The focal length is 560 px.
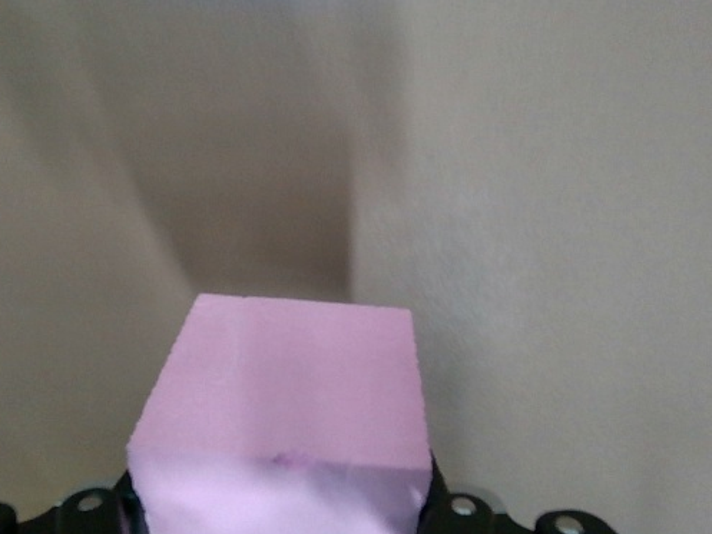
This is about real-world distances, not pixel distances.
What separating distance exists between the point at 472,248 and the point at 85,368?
0.177m

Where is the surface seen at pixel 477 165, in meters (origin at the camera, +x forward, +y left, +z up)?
(0.208, -0.045, 0.038)

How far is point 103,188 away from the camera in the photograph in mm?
209

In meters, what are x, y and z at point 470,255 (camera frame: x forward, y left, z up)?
(0.223, -0.045, 0.005)

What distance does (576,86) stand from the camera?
196mm

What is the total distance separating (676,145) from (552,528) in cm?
15.6

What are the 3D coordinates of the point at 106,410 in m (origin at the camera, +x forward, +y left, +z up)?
(0.254, 0.117, -0.067)

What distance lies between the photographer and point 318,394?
12.4 cm

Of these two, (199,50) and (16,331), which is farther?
(16,331)

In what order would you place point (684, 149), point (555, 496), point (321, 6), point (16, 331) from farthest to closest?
point (555, 496)
point (16, 331)
point (684, 149)
point (321, 6)

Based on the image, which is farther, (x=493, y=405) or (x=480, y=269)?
(x=493, y=405)

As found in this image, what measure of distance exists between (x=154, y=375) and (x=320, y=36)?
0.161 m

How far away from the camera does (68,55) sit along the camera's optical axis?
0.618ft

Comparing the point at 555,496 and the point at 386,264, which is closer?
the point at 386,264

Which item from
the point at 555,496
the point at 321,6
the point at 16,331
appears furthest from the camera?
the point at 555,496

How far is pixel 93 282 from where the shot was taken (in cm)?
22.6

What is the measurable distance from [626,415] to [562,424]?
29 mm

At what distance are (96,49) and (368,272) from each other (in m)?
0.130

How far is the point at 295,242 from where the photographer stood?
220 mm

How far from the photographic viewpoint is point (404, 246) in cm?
22.1

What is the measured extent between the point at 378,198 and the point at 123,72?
103mm

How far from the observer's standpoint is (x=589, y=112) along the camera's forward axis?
0.200 meters

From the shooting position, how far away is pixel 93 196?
21.0 cm
